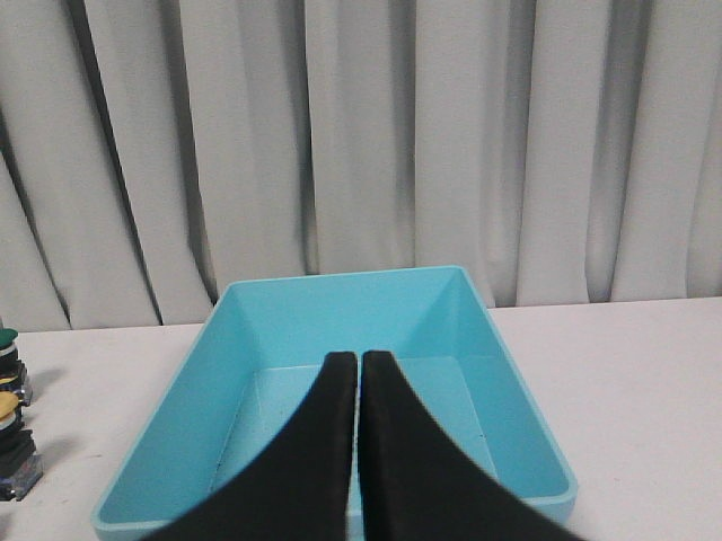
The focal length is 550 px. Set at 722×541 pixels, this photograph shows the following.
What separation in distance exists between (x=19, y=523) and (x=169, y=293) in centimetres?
31.6

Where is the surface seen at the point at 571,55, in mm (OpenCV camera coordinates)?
(216, -203, 564)

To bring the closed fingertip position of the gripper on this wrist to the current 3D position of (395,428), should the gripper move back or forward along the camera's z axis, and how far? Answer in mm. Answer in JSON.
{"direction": "back", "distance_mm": 34}

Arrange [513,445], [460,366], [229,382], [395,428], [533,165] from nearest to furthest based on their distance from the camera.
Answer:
[395,428]
[513,445]
[229,382]
[460,366]
[533,165]

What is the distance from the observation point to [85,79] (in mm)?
604

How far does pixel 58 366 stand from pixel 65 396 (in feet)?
0.229

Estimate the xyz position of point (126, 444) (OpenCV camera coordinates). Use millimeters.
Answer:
(-203, 165, 494)

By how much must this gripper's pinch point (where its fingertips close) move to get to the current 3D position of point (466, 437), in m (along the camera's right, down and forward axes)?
(0.087, 0.117, 0.345)

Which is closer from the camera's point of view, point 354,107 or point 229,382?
point 229,382

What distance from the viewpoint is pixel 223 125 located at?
59.3 cm

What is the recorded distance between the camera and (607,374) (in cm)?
54.8

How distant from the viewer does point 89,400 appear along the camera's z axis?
566 millimetres

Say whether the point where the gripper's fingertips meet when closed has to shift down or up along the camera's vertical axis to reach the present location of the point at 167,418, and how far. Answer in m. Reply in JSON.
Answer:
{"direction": "down", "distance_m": 0.074}

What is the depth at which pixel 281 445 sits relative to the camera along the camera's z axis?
78mm

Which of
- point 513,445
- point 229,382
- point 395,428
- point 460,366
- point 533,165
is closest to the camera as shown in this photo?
point 395,428

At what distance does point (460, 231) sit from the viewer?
651 millimetres

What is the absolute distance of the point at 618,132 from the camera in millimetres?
618

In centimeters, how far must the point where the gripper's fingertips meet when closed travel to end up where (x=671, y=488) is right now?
38.2

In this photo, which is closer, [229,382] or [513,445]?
[513,445]

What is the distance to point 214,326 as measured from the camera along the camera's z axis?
0.485 m

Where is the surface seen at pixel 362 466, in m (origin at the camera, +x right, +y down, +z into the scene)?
(0.001, 0.036, 0.097)

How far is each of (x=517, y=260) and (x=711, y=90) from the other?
0.869ft

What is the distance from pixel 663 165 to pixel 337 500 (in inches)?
25.49

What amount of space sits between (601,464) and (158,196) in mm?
510

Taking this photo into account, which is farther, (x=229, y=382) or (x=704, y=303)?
(x=704, y=303)

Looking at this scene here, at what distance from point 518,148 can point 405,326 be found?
0.243 meters

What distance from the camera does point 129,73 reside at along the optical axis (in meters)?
0.578
